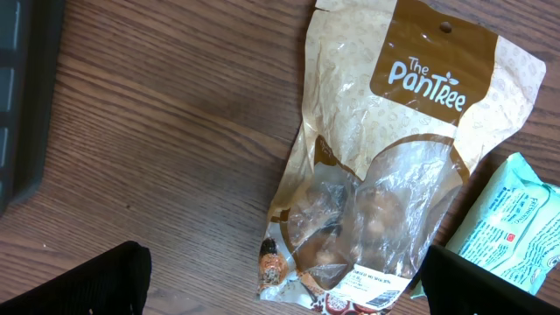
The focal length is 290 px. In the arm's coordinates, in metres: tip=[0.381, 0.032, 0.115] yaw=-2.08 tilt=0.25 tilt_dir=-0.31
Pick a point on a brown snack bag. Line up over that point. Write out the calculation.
Brown snack bag: at (423, 86)
Going straight down, the gripper lands at: (287, 172)
Error right in the picture ≈ 0.076 m
Error up in the picture ≈ 0.061 m
Picture right, in the arm's axes = (cos(yaw), sin(yaw)) = (cos(-2.08), sin(-2.08)) = (-0.487, -0.873)
Picture up, in the arm's axes = (-sin(yaw), cos(yaw)) = (0.873, -0.487)
Move = error right × picture right + error up × picture up = 0.076 × (-0.487, -0.873) + 0.061 × (0.873, -0.487) = (0.016, -0.096) m
Target = tip + move = (0.381, 0.032) + (0.016, -0.096) = (0.397, -0.064) m
Distance to move = √(0.016² + (-0.096)²) = 0.097 m
Lined up already (within 0.02 m)? 0.097 ≥ 0.02, so no
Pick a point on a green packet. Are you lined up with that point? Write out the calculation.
Green packet: at (506, 237)
Going straight down, the gripper lands at: (287, 172)
Error right in the picture ≈ 0.148 m
Error up in the picture ≈ -0.037 m
Picture right, in the arm's axes = (cos(yaw), sin(yaw)) = (cos(-2.08), sin(-2.08)) = (-0.487, -0.873)
Picture up, in the arm's axes = (-sin(yaw), cos(yaw)) = (0.873, -0.487)
Move = error right × picture right + error up × picture up = 0.148 × (-0.487, -0.873) + (-0.037) × (0.873, -0.487) = (-0.104, -0.111) m
Target = tip + move = (0.381, 0.032) + (-0.104, -0.111) = (0.277, -0.079) m
Distance to move = √((-0.104)² + (-0.111)²) = 0.152 m
Lined up (within 0.02 m)? 0.152 ≥ 0.02, so no
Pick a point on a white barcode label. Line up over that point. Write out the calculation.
White barcode label: at (372, 288)
Going straight down, the gripper lands at: (287, 172)
Error right in the picture ≈ 0.058 m
Error up in the picture ≈ -0.069 m
Picture right, in the arm's axes = (cos(yaw), sin(yaw)) = (cos(-2.08), sin(-2.08)) = (-0.487, -0.873)
Picture up, in the arm's axes = (-sin(yaw), cos(yaw)) = (0.873, -0.487)
Move = error right × picture right + error up × picture up = 0.058 × (-0.487, -0.873) + (-0.069) × (0.873, -0.487) = (-0.088, -0.017) m
Target = tip + move = (0.381, 0.032) + (-0.088, -0.017) = (0.293, 0.015) m
Distance to move = √((-0.088)² + (-0.017)²) = 0.090 m
Lined up already (within 0.02 m)? 0.090 ≥ 0.02, so no
